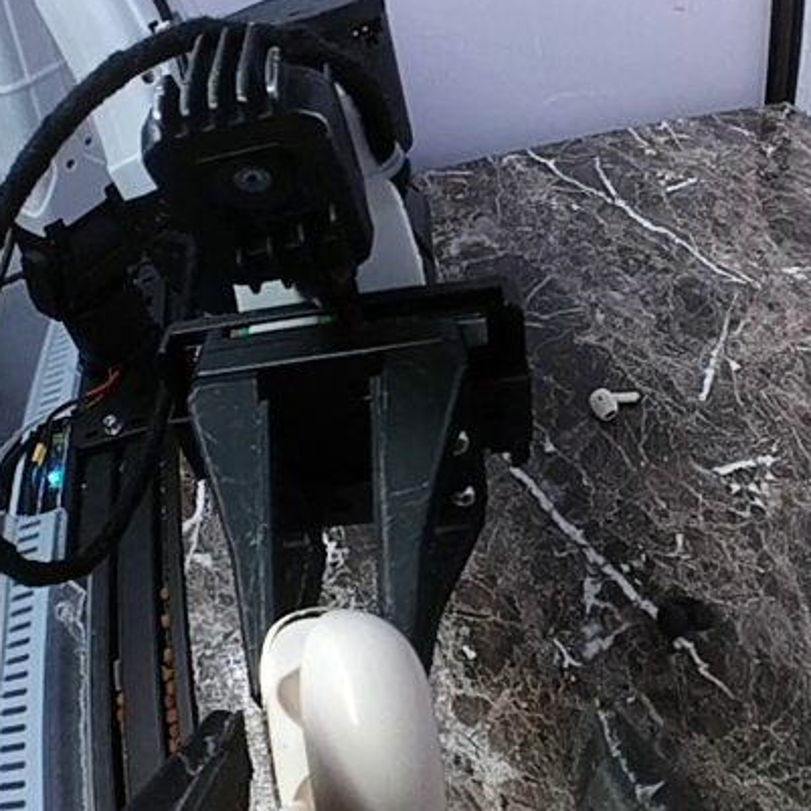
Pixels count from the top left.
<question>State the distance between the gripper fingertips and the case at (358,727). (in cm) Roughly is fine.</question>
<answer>1 cm</answer>
